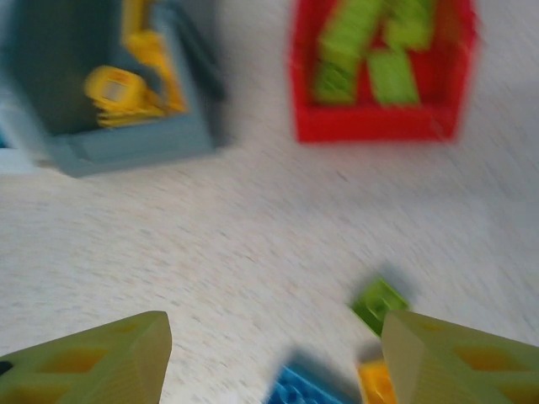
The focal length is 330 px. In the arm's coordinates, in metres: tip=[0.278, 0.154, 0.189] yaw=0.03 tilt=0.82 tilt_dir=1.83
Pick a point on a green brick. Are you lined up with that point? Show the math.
Green brick: pixel (379, 299)
Spot straight below the gripper: (330, 320)
Error right in the image ≈ 0.036 m
Error up in the image ≈ 0.015 m
Image right, in the arm's axes = (cos(yaw), sin(yaw)) = (cos(0.03), sin(0.03)) = (1.000, 0.030)
Image up, in the arm's axes = (-sin(yaw), cos(yaw)) = (-0.030, 1.000)
Move = error right × image right + error up × image up = 0.036 × (1.000, 0.030) + 0.015 × (-0.030, 1.000) = (0.036, 0.016) m
Target = tip + move = (0.278, 0.154) + (0.036, 0.016) = (0.314, 0.170) m
Distance to move = √(0.036² + 0.016²) = 0.039 m
Lined up (within 0.02 m)? 0.039 ≥ 0.02, so no
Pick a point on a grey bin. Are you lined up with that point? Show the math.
Grey bin: pixel (56, 39)
Spot straight below the gripper: (330, 320)
Error right in the image ≈ -0.226 m
Error up in the image ≈ 0.249 m
Image right, in the arm's axes = (cos(yaw), sin(yaw)) = (cos(0.03), sin(0.03)) = (1.000, 0.030)
Image up, in the arm's axes = (-sin(yaw), cos(yaw)) = (-0.030, 1.000)
Move = error right × image right + error up × image up = -0.226 × (1.000, 0.030) + 0.249 × (-0.030, 1.000) = (-0.233, 0.242) m
Target = tip + move = (0.278, 0.154) + (-0.233, 0.242) = (0.045, 0.396) m
Distance to move = √((-0.233)² + 0.242²) = 0.336 m
Lined up (within 0.02 m)? 0.336 ≥ 0.02, so no
